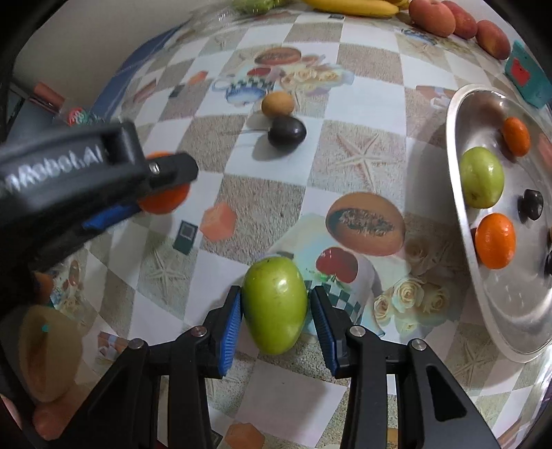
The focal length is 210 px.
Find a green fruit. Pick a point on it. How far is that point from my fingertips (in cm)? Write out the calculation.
Where the fingertips would meet: pixel (276, 296), depth ~ 12.9 cm
Green fruit: pixel (273, 289), depth ~ 10.4 cm
Ahead = object depth - fingertip depth = 10.4 - 12.9 = -2.5 cm
Right of the fingertips ~ -0.2 cm
Down from the fingertips ~ -1.1 cm
Straight-line distance = sqrt(ahead**2 + right**2 + down**2) = sqrt((-2.5)**2 + (-0.2)**2 + (-1.1)**2) = 2.7 cm
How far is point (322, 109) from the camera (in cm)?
14.3
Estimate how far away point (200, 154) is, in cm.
16.7
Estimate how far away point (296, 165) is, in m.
0.142
